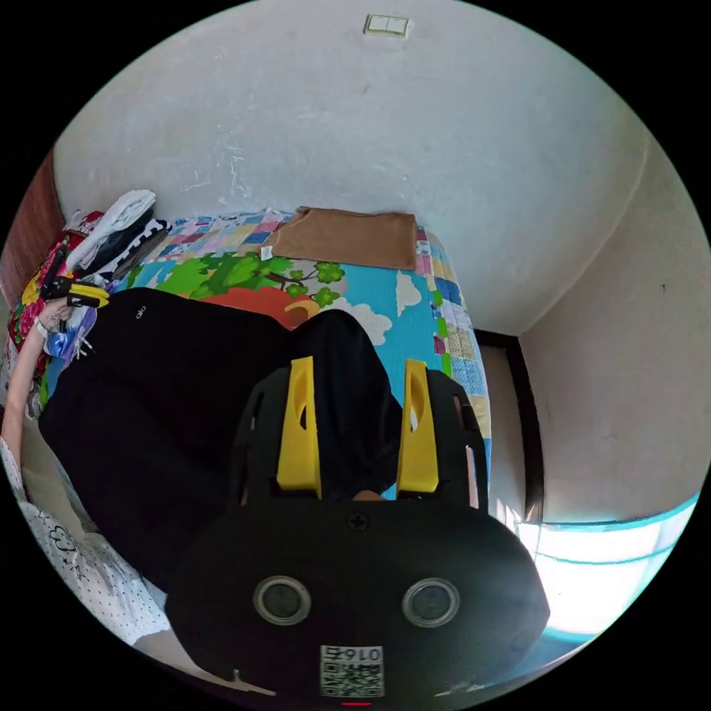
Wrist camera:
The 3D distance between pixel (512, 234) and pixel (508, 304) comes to 0.47 metres.
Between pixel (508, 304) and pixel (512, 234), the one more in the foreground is pixel (512, 234).
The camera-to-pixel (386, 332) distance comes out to 0.41 metres.
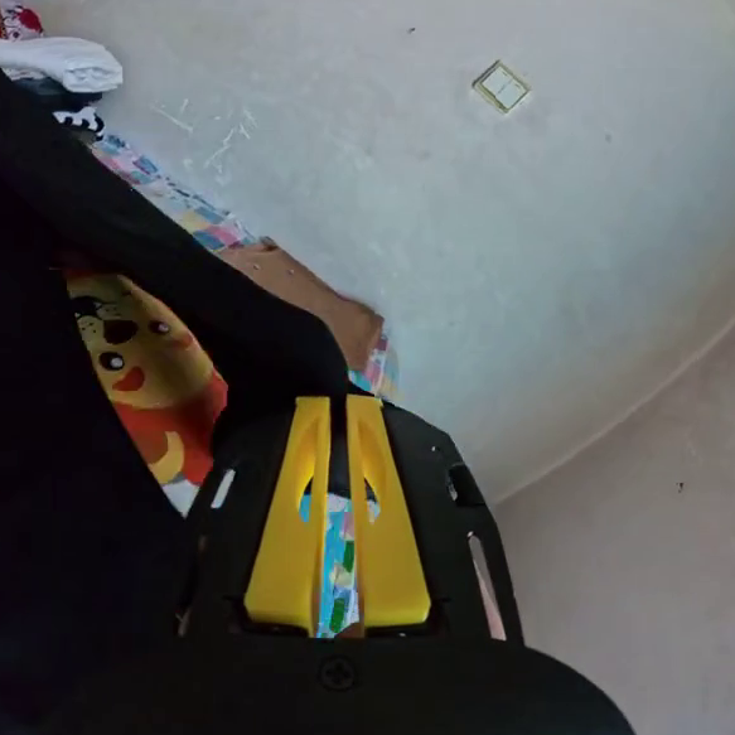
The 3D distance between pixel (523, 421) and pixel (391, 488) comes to 1.38 metres.
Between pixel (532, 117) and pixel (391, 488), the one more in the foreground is pixel (391, 488).
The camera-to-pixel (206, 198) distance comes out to 1.00 metres.
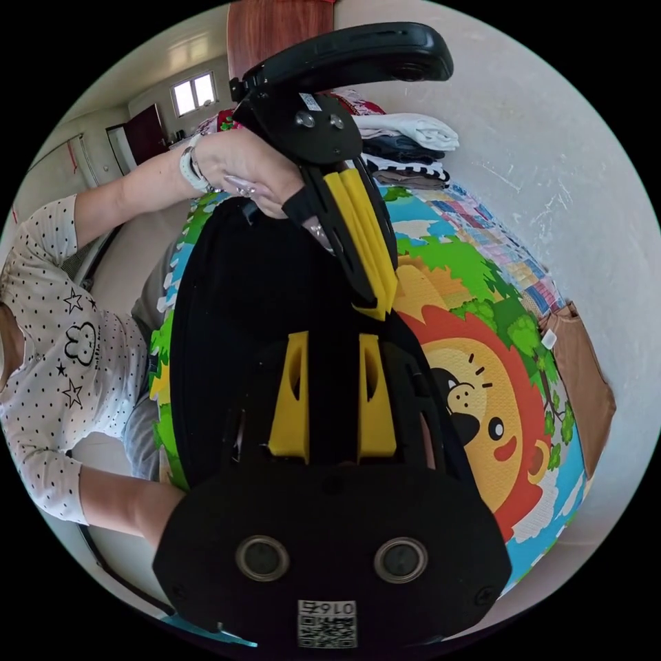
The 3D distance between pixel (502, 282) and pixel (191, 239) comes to 0.85 metres.
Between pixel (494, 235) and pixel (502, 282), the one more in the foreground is pixel (502, 282).
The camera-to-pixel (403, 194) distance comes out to 0.55 metres.
